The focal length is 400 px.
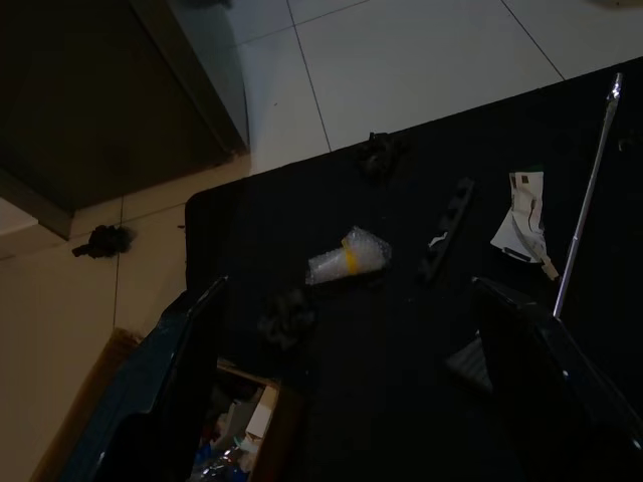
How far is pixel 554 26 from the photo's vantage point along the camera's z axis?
0.81 meters

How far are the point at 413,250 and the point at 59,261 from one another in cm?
71.7

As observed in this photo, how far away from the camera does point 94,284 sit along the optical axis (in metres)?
0.77

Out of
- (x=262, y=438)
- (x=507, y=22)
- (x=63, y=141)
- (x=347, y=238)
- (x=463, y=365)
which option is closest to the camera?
(x=262, y=438)

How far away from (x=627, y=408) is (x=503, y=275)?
21.89 inches

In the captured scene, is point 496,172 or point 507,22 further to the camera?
point 507,22

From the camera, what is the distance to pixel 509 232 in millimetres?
594

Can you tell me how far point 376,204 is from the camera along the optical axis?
68.3 centimetres

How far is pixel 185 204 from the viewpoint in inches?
31.36

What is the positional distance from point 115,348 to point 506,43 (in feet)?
2.96

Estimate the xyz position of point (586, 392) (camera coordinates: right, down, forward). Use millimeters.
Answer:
(44, 25, 66)

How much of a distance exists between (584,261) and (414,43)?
58.1 cm

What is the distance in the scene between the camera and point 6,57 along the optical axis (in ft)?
1.92

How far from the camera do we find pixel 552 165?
25.33 inches

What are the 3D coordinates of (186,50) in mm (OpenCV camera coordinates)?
(-216, -302, 622)

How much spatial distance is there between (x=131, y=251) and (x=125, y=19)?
41.6 centimetres

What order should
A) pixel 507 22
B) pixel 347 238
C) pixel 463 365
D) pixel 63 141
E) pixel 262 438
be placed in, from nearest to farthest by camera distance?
pixel 262 438, pixel 463 365, pixel 347 238, pixel 63 141, pixel 507 22

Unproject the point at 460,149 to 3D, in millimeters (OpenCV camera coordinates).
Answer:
(241, -163, 699)

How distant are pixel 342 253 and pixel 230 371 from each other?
0.756 ft

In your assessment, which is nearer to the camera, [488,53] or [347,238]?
[347,238]

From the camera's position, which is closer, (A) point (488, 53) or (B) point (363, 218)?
(B) point (363, 218)

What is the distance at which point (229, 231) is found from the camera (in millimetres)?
731

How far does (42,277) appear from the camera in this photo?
2.664 ft
